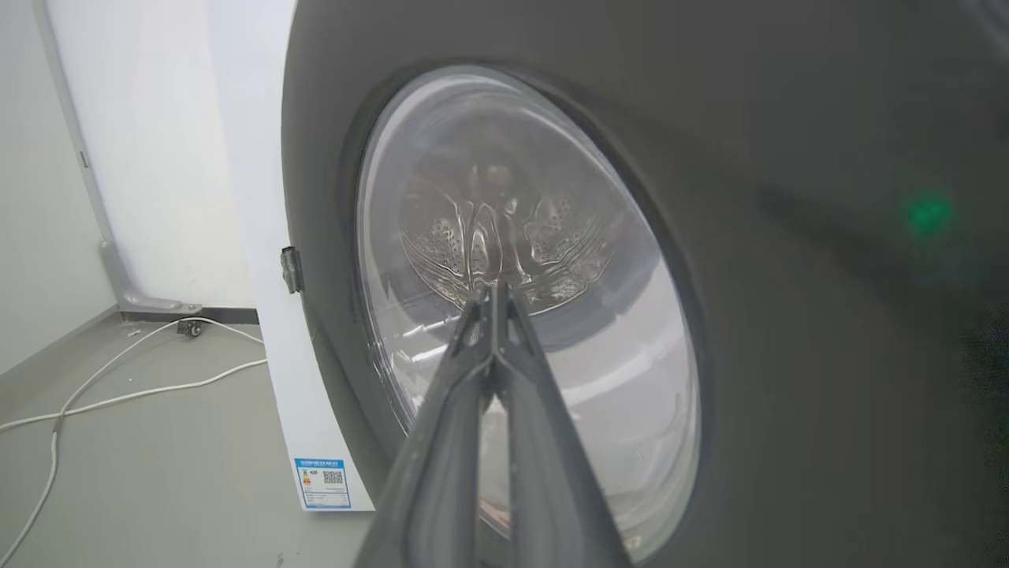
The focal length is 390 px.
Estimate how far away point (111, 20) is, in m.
0.757
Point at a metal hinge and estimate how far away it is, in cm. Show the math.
Location: (288, 255)
Edge pixels: (288, 247), (294, 293)
Apparent size = √((294 - 288)² + (293 - 247)²) = 46 px
Real size ≈ 4.8 cm
Distance = focal length × real size / apparent size = 390 × 4.8 / 46 = 40.7 cm
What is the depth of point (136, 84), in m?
0.815
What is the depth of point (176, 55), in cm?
79.9
